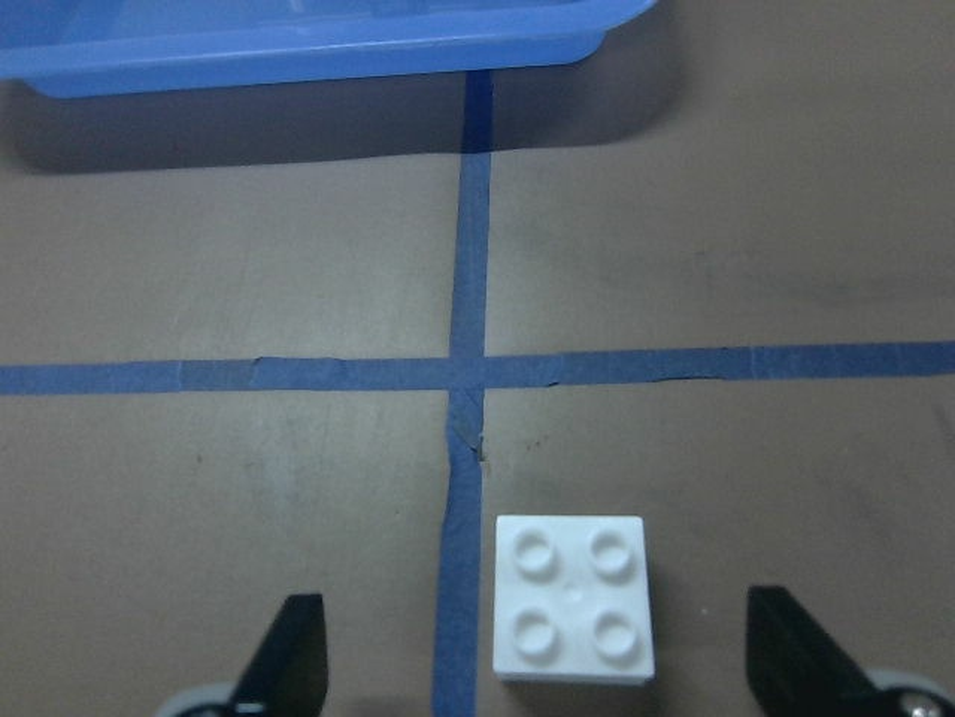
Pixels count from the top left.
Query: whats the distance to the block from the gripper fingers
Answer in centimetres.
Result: About 2.0 centimetres.
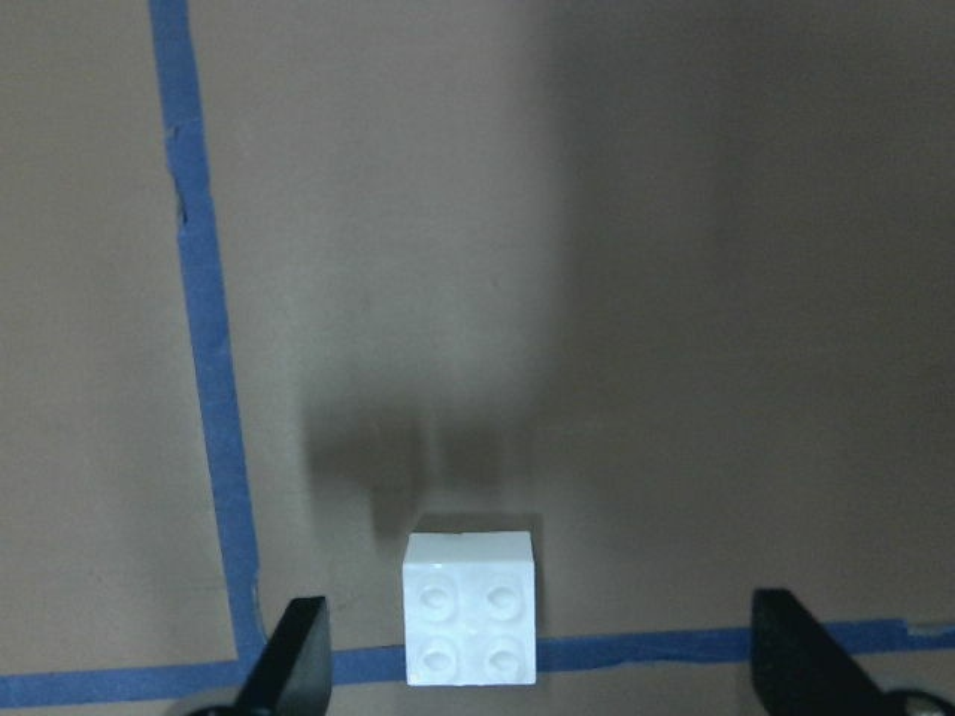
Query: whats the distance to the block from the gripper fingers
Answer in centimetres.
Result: About 1.8 centimetres.
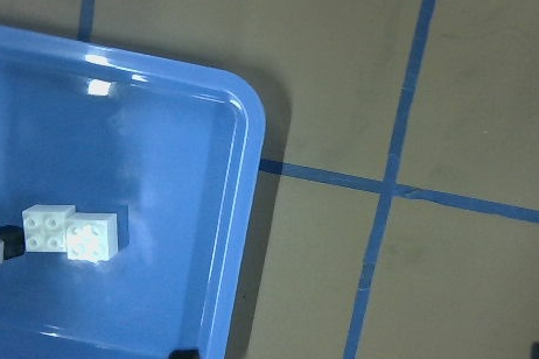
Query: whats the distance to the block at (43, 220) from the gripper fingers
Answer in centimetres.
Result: About 33.1 centimetres.
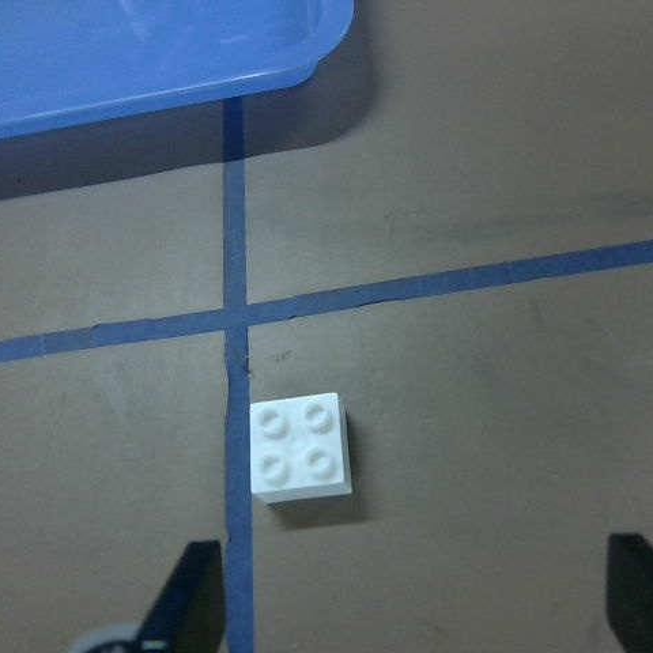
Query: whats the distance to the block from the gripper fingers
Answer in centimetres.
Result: About 6.4 centimetres.
